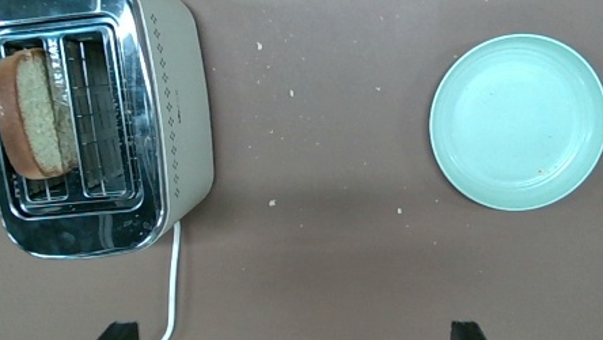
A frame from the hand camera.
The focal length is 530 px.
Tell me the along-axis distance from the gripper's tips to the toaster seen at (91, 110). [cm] The gripper's remaining advance to be level with the toaster seen at (91, 110) is 31.8 cm.
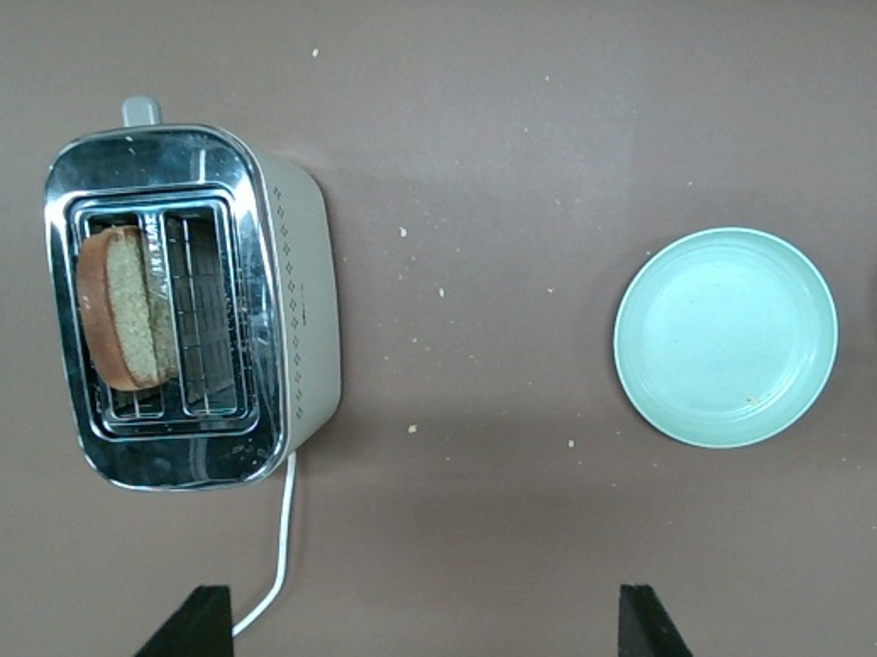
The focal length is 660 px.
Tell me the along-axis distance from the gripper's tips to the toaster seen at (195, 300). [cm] The gripper's remaining advance to be level with the toaster seen at (195, 300) is 31.3 cm.
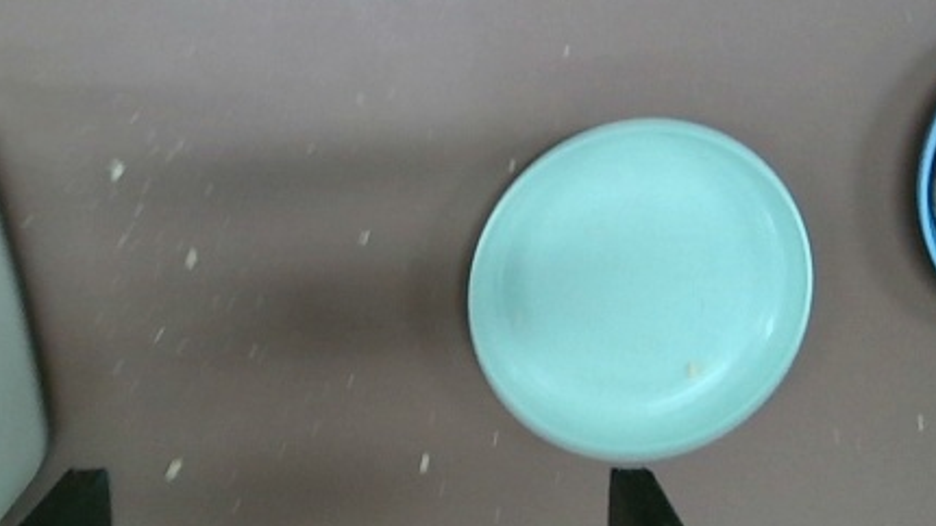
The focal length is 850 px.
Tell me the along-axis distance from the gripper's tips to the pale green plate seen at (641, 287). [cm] The gripper's remaining advance to be level with the pale green plate seen at (641, 287) is 32.9 cm.
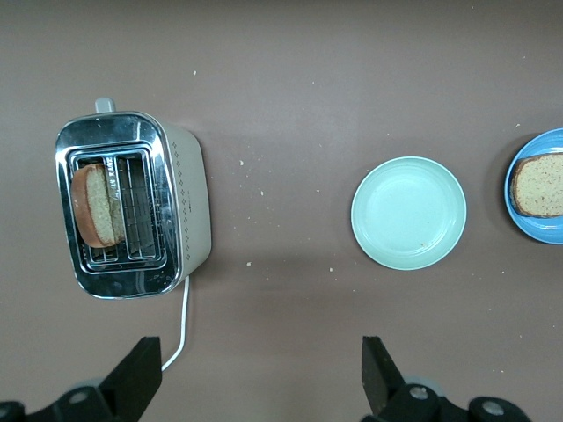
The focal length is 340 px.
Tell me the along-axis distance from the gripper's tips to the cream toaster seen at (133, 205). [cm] The gripper's remaining advance to be level with the cream toaster seen at (133, 205) is 31.3 cm.
